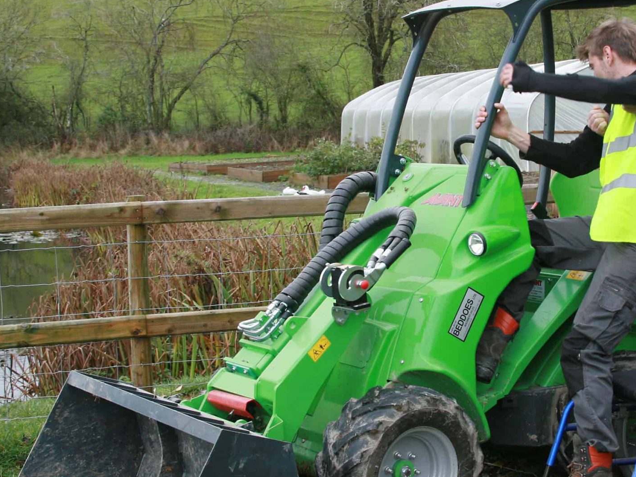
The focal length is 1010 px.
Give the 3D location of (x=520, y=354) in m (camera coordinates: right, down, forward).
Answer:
(0.95, 0.54, 4.69)

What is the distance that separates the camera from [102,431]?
15.7 feet

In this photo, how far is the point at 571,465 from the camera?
4301mm

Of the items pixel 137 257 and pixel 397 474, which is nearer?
pixel 397 474

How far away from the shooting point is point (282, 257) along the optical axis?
8454 mm

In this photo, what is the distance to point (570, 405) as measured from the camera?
4376 mm

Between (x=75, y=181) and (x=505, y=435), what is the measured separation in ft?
56.9

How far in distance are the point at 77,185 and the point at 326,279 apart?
16250mm

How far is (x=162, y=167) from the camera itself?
2886 centimetres

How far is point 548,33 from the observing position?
5.55m

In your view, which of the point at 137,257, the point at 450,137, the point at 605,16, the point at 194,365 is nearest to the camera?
the point at 137,257

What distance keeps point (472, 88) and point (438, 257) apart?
1990 cm

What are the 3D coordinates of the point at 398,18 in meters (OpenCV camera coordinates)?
(2.64, -7.20, 33.32)

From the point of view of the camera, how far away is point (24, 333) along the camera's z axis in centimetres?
594

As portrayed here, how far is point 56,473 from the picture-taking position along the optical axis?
468 cm

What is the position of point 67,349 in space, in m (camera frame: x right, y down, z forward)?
(-2.06, 0.92, 8.38)

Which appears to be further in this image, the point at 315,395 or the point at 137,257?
the point at 137,257

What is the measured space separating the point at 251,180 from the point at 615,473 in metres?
18.9

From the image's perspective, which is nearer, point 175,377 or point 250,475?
point 250,475

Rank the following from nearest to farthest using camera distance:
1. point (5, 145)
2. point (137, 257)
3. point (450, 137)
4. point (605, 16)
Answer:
point (137, 257) → point (450, 137) → point (605, 16) → point (5, 145)

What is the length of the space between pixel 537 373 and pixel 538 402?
21cm

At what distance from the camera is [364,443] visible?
13.1 ft

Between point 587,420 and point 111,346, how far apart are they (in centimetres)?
497
